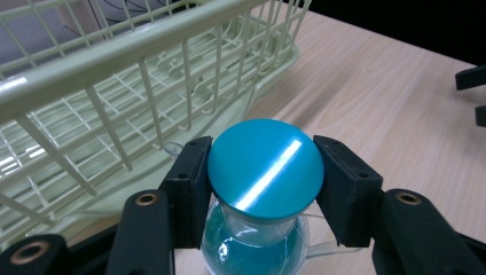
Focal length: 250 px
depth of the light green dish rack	248 mm
